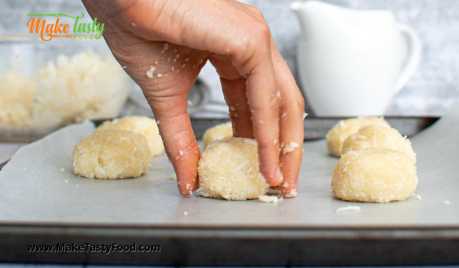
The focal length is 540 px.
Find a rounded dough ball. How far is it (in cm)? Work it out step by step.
Pixel: (374, 176)
Opposite edges: (332, 178), (416, 174)
Apparent size = √((416 − 332)² + (178 − 174)²) = 84 px
Real size ≈ 4.3 cm
Depth = focal length × real size ÷ apparent size = 540 × 4.3 ÷ 84 = 27.6 cm
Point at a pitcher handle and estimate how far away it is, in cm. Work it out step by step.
Pixel: (410, 57)
Opposite edges: (396, 93), (412, 28)
Apparent size = √((412 − 396)² + (93 − 28)²) = 67 px
Real size ≈ 6.0 cm
Depth = focal length × real size ÷ apparent size = 540 × 6.0 ÷ 67 = 48.4 cm
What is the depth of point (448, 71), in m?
0.530
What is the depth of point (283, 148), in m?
0.274
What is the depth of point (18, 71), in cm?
40.9
